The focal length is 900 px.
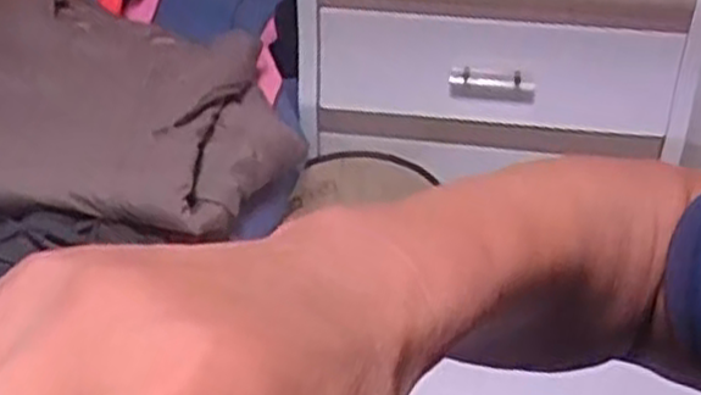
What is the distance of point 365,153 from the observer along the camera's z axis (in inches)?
47.96

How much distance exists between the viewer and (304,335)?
0.634 ft

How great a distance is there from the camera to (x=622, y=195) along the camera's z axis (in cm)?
35.9

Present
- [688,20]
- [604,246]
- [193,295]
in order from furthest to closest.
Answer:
[688,20]
[604,246]
[193,295]

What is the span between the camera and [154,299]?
0.178 metres

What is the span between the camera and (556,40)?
109.2 centimetres

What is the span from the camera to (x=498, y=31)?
3.571ft

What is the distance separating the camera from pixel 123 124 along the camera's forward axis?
3.127 feet

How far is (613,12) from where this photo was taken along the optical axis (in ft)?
3.471

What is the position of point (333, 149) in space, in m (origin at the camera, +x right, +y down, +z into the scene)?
(-0.023, -0.065, 1.223)

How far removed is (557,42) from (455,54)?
124 mm

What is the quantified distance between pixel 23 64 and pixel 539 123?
0.646 m

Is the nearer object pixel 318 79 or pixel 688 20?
pixel 688 20

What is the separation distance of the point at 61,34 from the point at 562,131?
0.651 meters

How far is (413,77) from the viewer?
114.6 cm

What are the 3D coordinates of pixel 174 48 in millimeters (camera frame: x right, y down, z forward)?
(-218, -185, 1117)

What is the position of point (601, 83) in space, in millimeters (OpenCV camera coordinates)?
(322, -146, 1157)

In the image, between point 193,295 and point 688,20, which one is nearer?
point 193,295

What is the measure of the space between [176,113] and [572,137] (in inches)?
19.81

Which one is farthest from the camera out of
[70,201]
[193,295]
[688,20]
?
[688,20]

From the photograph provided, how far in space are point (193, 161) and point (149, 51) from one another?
8.62 inches

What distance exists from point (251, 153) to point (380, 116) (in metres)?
0.243

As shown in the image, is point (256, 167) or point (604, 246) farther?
point (256, 167)
